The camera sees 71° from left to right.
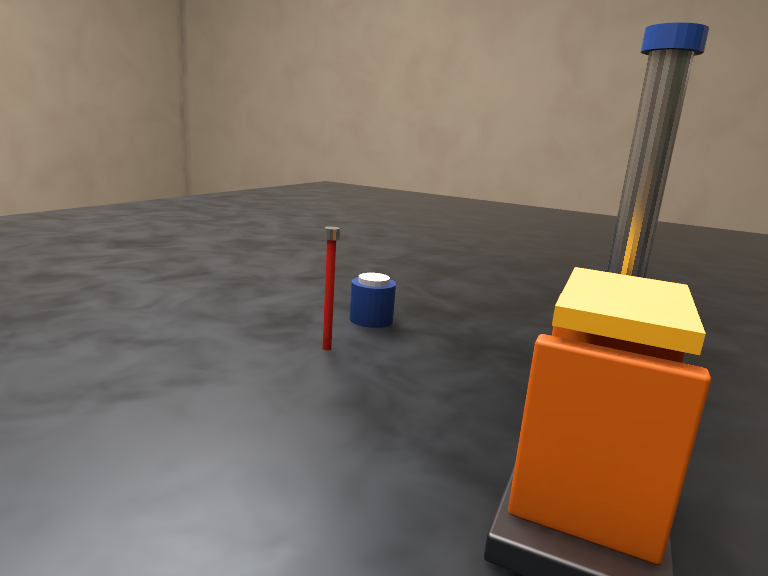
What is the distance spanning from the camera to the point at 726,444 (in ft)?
1.066

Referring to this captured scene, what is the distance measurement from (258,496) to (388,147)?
13.387 feet

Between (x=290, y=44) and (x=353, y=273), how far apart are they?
4.197m

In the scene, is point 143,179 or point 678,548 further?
point 143,179

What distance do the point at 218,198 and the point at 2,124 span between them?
332.6cm

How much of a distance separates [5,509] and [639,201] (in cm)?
34.8

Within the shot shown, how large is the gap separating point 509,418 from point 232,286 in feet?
1.099

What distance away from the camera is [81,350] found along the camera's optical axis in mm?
386

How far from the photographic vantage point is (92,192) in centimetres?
420.7

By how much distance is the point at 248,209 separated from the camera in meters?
1.040

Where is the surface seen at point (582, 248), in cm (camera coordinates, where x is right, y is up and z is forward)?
(33.3, 6.6, 89.8)

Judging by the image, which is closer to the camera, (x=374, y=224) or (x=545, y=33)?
(x=374, y=224)

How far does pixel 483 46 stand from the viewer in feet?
12.122

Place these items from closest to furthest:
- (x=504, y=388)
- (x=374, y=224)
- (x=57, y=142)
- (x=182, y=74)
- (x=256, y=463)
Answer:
1. (x=256, y=463)
2. (x=504, y=388)
3. (x=374, y=224)
4. (x=57, y=142)
5. (x=182, y=74)

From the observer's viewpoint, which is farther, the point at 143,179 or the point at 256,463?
the point at 143,179

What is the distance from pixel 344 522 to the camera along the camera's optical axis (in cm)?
23.8

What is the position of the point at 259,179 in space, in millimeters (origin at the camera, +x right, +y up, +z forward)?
(-1097, 956, 4722)

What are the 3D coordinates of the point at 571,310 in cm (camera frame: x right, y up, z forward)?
(7.0, -0.8, 20.0)

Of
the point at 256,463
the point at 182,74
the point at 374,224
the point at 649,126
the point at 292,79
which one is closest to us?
the point at 256,463

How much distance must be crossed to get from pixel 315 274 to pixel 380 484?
386mm

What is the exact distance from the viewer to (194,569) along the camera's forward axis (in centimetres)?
20.7

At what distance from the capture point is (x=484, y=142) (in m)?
3.842

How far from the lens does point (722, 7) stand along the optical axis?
310.4 centimetres
